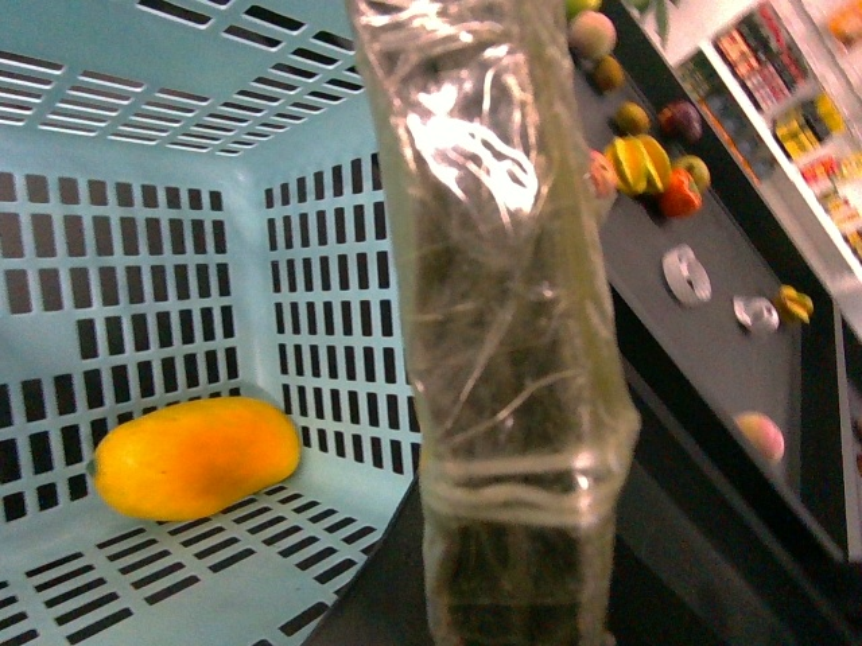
Could you tell me the width of the yellow mango (cm)? 6.4 cm
